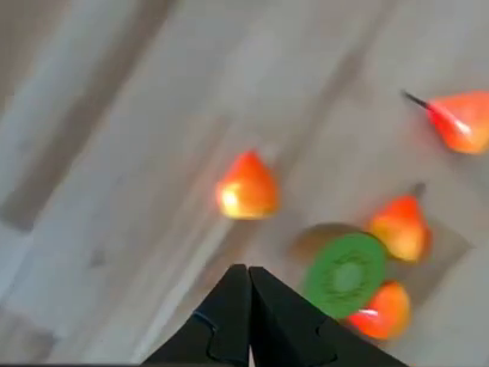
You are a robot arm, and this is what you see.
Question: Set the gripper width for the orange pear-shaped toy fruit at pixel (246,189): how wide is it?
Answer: 2.9 cm

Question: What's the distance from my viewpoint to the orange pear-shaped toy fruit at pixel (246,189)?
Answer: 18.6 cm

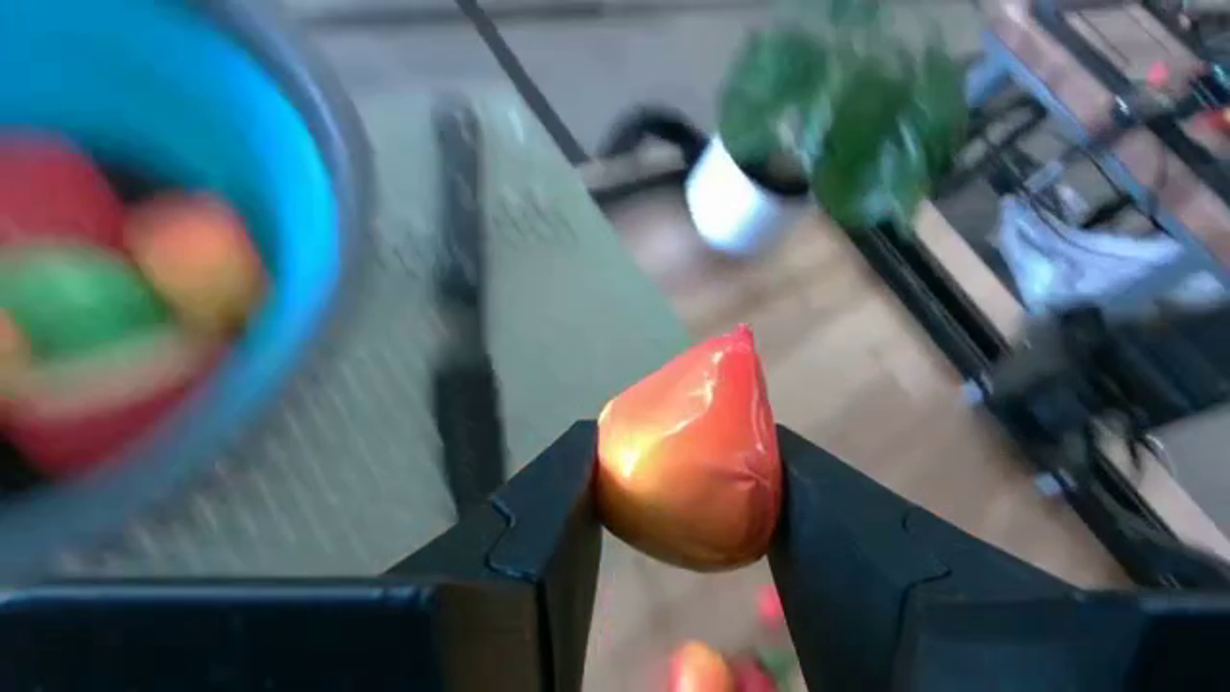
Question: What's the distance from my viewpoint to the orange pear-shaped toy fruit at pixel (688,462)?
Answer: 8.4 cm

